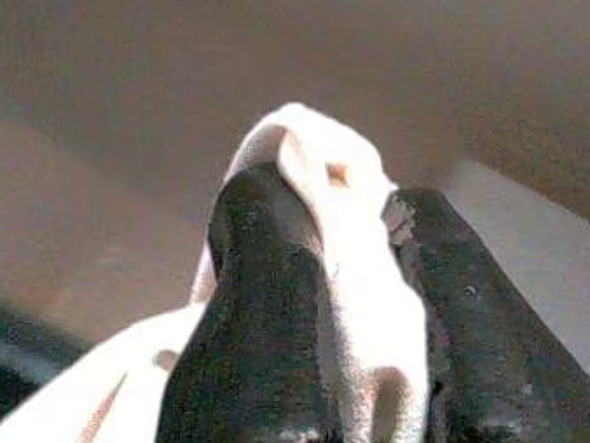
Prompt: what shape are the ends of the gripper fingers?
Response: they're rounded at the tips.

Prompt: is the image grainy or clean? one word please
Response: grainy

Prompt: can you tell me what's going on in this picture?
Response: two dark gripper fingers are holding a piece of white, fabric-like material above a brownish-grey surface.

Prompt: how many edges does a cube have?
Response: a cube has 12 edges.

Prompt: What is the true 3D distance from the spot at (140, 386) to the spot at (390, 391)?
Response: 3 centimeters

